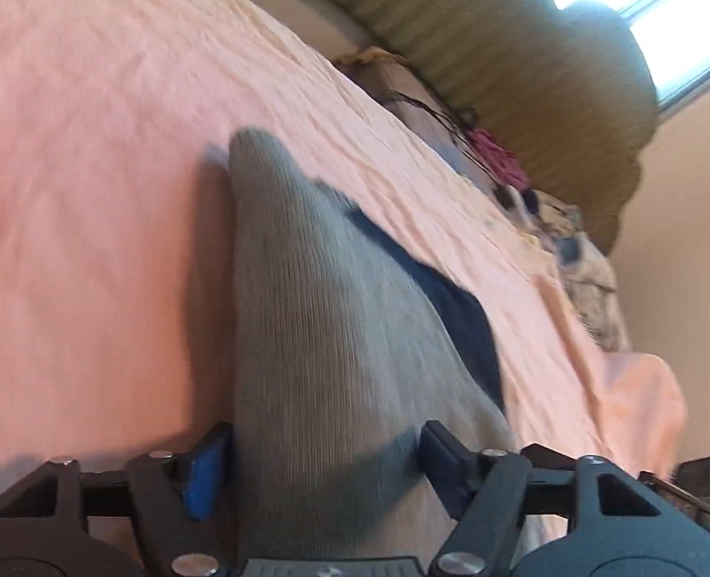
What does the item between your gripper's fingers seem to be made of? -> It seems to be made of soft, ribbed knit fabric.
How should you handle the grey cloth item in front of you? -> Pinch a fold of the fabric firmly and lift it slowly, taking care not to grab the sheet beneath it.
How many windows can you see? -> There is one bright window, partly in view at the top right.
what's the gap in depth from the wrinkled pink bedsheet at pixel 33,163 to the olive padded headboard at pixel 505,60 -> approx. 1.136 m
